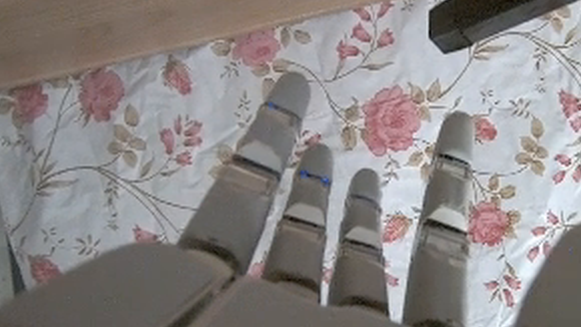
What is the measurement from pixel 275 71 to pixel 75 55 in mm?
224

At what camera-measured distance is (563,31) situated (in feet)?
1.78

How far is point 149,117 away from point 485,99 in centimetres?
44.0

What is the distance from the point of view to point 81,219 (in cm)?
65.1

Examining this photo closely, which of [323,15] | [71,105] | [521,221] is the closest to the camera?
[521,221]

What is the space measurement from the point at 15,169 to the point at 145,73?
19.7cm

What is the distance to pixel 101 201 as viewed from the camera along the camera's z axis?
65.0 centimetres

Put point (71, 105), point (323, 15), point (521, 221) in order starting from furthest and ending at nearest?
point (71, 105) → point (323, 15) → point (521, 221)

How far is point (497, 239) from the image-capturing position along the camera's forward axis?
0.54 metres

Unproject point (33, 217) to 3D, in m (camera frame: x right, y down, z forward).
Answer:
(-0.308, 0.068, 0.664)

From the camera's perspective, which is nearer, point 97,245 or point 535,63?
point 535,63

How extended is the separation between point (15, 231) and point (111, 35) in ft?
0.89

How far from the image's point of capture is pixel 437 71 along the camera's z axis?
1.883ft

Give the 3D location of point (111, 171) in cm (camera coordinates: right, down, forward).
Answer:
(-21.6, 1.3, 65.1)

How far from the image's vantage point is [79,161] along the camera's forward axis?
0.66 metres

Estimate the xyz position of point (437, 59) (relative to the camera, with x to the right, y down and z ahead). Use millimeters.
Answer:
(197, -129, 575)

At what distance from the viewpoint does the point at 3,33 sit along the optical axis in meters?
0.55

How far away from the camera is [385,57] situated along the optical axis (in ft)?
1.93

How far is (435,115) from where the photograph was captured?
0.57 metres

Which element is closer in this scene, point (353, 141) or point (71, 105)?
point (353, 141)

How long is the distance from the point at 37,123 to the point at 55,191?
83 millimetres

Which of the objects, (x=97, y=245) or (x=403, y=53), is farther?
(x=97, y=245)

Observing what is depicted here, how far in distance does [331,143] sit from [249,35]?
0.546ft
